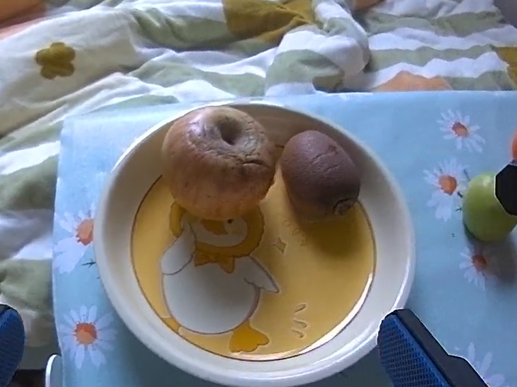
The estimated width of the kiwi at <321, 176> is 48 mm.
